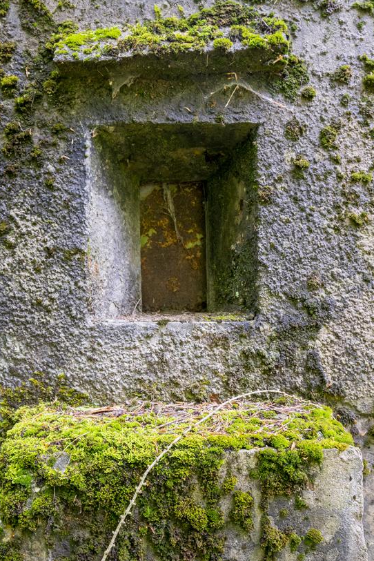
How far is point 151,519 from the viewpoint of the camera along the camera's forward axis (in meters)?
1.53

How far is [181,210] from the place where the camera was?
274 cm

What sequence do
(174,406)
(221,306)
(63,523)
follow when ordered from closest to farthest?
(63,523) < (174,406) < (221,306)

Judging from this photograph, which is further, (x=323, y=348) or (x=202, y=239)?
(x=202, y=239)

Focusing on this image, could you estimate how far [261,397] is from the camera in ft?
6.96

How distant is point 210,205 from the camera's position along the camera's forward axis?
105 inches

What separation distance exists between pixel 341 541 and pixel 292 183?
1491 millimetres

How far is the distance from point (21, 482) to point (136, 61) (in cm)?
180

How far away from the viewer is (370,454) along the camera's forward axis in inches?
85.5

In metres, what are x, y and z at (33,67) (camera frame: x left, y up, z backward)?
(0.72, 0.99, -2.11)

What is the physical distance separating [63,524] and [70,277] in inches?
40.5

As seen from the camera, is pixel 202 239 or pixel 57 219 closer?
pixel 57 219

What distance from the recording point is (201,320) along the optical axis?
2.18 m

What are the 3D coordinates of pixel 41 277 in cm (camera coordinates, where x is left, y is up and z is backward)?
(68, 1, -209)

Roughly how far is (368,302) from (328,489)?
0.94 meters

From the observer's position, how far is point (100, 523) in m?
1.52

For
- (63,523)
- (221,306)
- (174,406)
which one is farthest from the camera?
(221,306)

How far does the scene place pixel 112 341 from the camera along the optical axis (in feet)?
6.88

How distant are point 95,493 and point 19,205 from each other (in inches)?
51.5

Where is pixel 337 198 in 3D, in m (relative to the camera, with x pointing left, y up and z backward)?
(-0.71, 0.39, -2.20)

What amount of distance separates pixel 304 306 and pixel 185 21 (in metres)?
1.42

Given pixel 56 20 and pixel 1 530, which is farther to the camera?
pixel 56 20

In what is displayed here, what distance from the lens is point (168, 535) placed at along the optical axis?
1.53 meters
